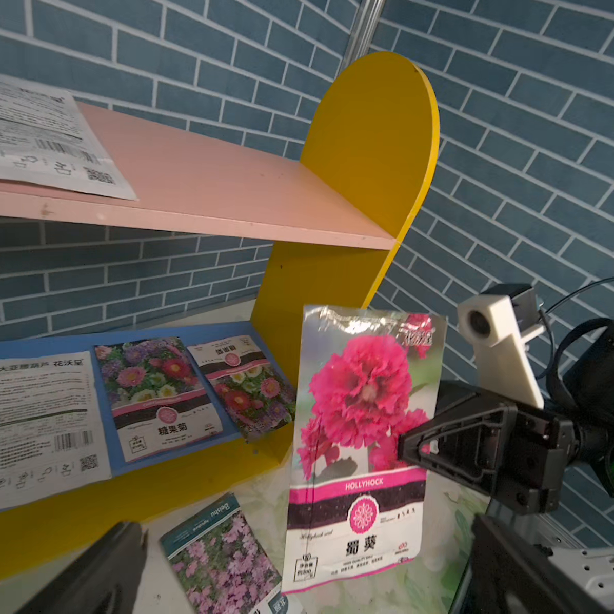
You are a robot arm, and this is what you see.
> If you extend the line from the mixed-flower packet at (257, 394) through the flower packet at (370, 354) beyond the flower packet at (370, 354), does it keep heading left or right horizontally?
right
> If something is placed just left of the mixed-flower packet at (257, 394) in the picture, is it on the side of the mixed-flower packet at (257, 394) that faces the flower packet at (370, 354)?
no
